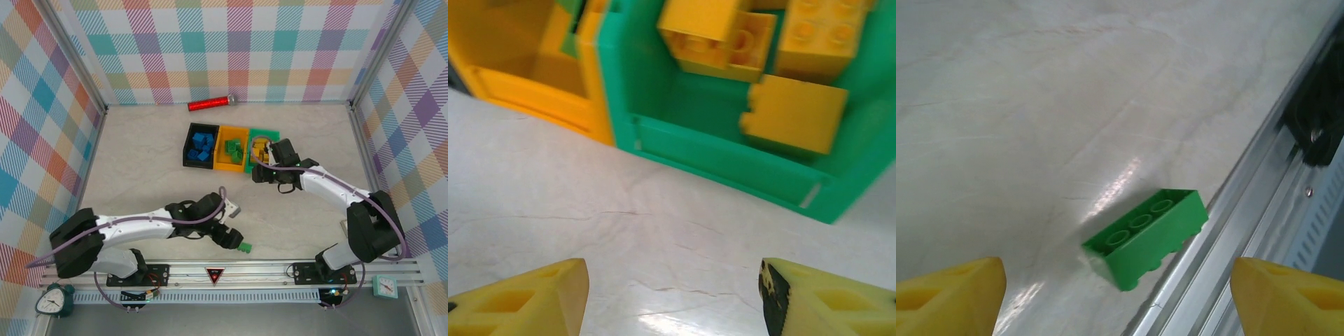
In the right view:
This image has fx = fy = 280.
**Question:** distance left right from fingers to the metal rail seen at (1232, 231), in inches? A rough figure will do.
**Answer:** It comes to 3 in to the right.

**Question:** Give me the fingertip distance to the single green brick seen at (1147, 236). Measure in inches. A rough figure will do.
**Answer:** It's 2 in.

